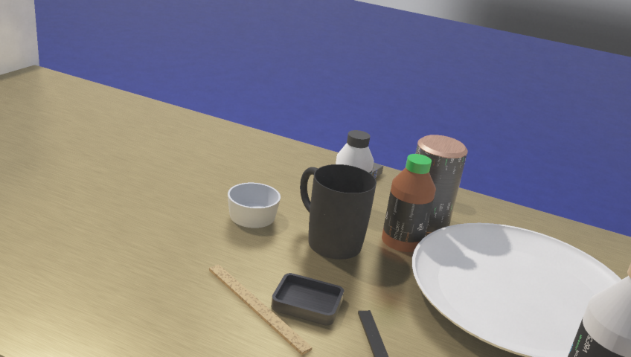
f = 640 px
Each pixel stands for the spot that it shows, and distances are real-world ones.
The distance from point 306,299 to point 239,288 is 8 cm.
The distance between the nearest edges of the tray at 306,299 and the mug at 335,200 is 7 cm.
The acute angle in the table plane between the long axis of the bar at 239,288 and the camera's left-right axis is 49°.
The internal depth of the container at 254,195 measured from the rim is 3 cm.
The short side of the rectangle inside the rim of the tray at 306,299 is 5 cm.
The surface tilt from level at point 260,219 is 81°.
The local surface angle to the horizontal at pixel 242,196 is 81°.
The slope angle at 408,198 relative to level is 90°.
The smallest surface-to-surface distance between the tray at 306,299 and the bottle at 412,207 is 13 cm.
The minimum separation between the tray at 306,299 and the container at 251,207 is 12 cm.
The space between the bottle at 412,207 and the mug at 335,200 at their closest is 3 cm.
